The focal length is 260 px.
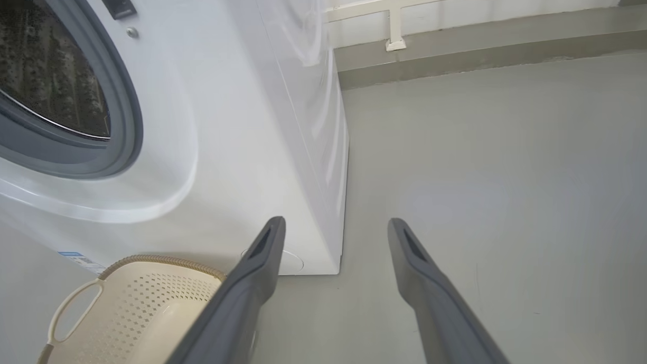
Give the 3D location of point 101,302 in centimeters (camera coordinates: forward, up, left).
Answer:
(45.5, -21.2, 38.8)

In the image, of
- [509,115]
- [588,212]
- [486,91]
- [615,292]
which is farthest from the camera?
[486,91]

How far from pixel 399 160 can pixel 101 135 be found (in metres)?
0.63

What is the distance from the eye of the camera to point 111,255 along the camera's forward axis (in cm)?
51.7

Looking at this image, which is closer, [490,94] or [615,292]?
[615,292]

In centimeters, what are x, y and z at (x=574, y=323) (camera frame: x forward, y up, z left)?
(36.7, -20.9, -37.2)

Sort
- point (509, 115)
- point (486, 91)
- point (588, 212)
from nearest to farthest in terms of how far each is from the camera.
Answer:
1. point (588, 212)
2. point (509, 115)
3. point (486, 91)

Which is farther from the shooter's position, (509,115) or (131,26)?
(509,115)

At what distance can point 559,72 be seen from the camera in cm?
79.5

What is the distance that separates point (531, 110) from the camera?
70.6 cm

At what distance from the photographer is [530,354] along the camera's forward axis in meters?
0.36

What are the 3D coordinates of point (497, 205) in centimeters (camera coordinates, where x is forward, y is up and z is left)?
(53.6, -4.8, -36.1)

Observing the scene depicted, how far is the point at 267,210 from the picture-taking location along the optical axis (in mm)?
368

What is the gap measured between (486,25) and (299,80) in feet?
3.31

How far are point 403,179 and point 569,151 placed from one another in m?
0.38

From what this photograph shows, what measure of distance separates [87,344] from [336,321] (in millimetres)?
418

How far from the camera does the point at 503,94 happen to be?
784mm

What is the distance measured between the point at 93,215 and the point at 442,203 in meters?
0.65

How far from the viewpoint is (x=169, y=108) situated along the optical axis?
0.28 meters

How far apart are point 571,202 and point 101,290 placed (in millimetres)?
892

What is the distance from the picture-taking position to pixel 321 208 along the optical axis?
0.41 metres

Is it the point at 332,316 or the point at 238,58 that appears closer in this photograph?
the point at 238,58

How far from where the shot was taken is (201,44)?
0.22m
